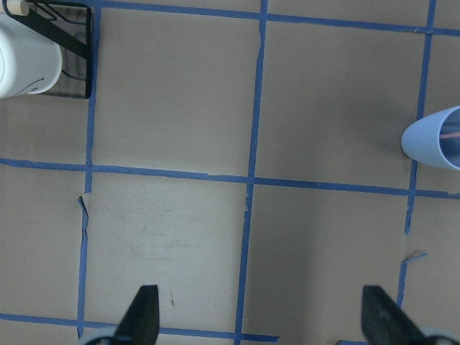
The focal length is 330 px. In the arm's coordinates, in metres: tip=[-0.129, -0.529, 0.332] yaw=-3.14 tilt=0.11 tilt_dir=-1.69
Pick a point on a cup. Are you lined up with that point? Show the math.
Cup: at (430, 140)
Going straight down, the gripper lands at: (239, 211)
Gap right in the image: about 0.230 m
Gap up in the image: about 0.093 m
Image right, in the arm's axes = (cos(yaw), sin(yaw)) = (cos(-3.14), sin(-3.14)) = (-1.000, -0.002)
Image up, in the arm's axes = (-sin(yaw), cos(yaw)) = (0.002, -1.000)
Move = gap right * image right + gap up * image up = 0.230 * (-1.000, -0.002) + 0.093 * (0.002, -1.000) = (-0.230, -0.093) m
Target = tip + move = (-0.129, -0.529) + (-0.230, -0.093) = (-0.359, -0.622) m
Length of the move = sqrt((-0.230)^2 + (-0.093)^2) = 0.248 m
Lined up (within 0.02 m)? 0.248 >= 0.02, so no
